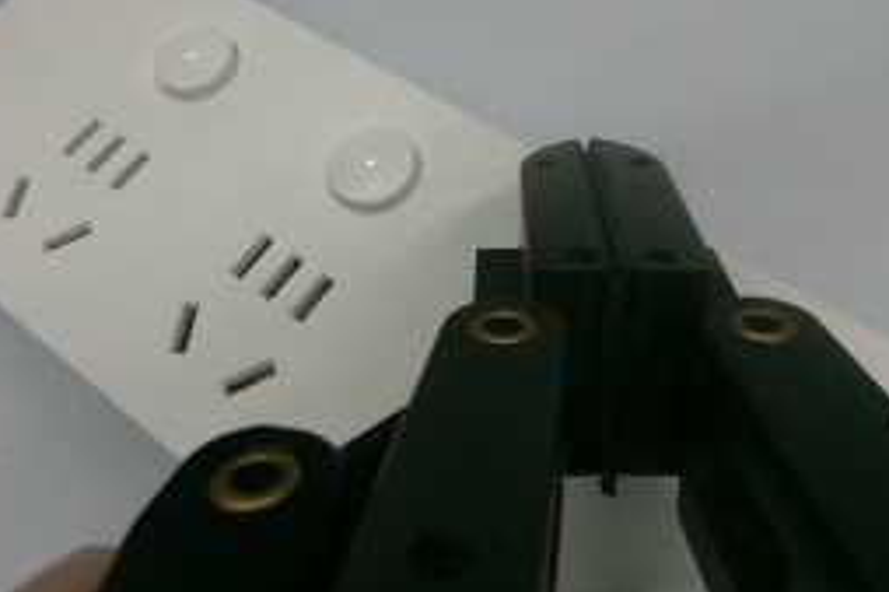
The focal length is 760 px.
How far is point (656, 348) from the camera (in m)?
0.084
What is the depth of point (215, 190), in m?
0.122
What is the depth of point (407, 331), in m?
0.108
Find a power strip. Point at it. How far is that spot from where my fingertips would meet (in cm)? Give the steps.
Where the fingertips would meet: pixel (601, 288), depth ≈ 11.2 cm
Power strip: pixel (15, 120), depth ≈ 13.2 cm
Ahead = object depth - fingertip depth = 13.2 - 11.2 = 2.0 cm
Right of the fingertips ≈ -10.1 cm
Down from the fingertips ≈ -2.8 cm
Distance = sqrt(ahead^2 + right^2 + down^2) = sqrt(2.0^2 + (-10.1)^2 + (-2.8)^2) = 10.7 cm
